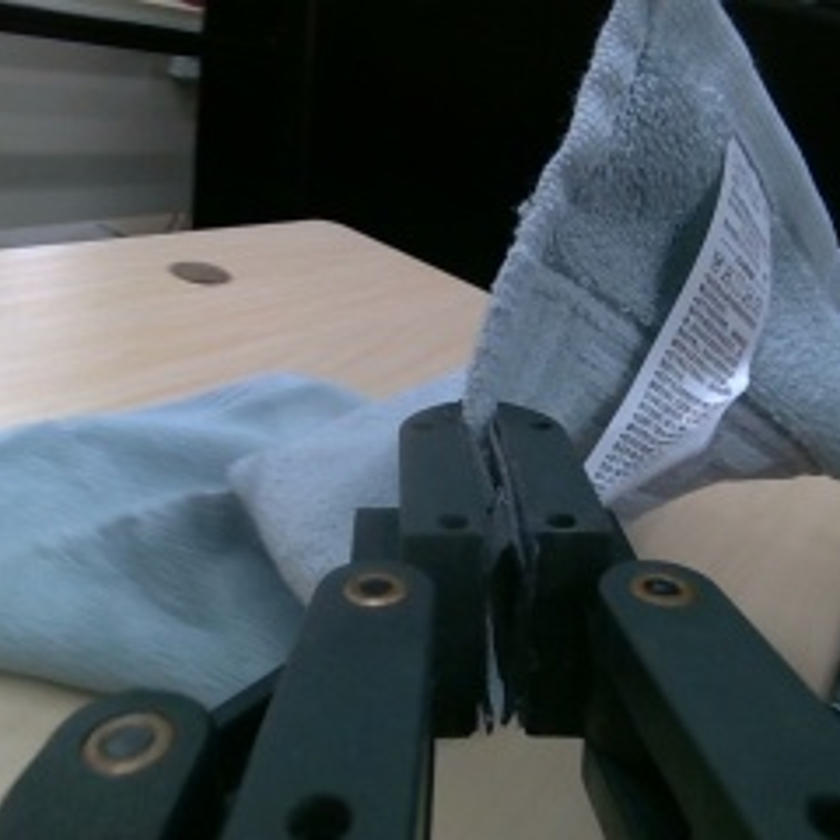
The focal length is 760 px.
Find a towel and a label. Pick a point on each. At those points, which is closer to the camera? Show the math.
Towel: at (43, 526), depth ≈ 33.2 cm
Label: at (691, 330), depth ≈ 14.3 cm
Depths: 14.3 < 33.2
Closer to the camera: label
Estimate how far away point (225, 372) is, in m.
0.495
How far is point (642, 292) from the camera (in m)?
0.146
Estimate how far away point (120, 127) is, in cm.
182.5
